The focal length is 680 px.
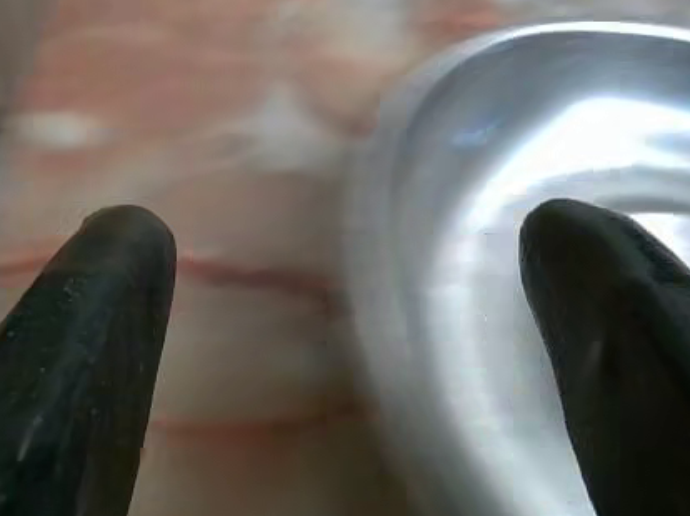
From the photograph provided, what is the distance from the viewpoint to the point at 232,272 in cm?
15.1

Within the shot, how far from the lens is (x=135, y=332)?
0.260ft

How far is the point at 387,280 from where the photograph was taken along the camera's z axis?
5.14 inches

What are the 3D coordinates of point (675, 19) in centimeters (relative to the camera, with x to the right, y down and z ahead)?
(12.7, -9.2, 26.0)

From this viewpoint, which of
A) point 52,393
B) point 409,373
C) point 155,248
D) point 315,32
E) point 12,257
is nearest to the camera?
point 52,393

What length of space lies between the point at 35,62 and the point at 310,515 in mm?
148

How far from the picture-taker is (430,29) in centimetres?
22.8

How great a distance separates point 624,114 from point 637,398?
0.139m

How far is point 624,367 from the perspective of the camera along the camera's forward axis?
7.5 centimetres

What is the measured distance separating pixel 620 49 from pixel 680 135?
3.0 cm

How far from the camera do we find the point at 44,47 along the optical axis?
0.634ft

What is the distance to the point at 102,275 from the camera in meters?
0.077

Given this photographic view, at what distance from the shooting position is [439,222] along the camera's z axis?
0.161m

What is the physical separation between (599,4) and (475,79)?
11.9cm

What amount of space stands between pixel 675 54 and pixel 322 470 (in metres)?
0.150

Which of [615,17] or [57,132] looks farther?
[615,17]

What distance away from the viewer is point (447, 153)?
16.9 centimetres

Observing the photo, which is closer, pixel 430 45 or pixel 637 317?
pixel 637 317

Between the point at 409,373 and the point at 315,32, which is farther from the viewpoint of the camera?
the point at 315,32

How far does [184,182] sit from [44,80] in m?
0.057

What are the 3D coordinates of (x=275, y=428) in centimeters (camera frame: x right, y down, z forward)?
(-1.3, 3.2, 12.9)

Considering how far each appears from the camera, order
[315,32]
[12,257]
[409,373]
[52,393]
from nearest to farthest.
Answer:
[52,393] < [409,373] < [12,257] < [315,32]

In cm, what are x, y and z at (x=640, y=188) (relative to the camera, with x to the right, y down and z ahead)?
(8.0, -1.9, 18.7)
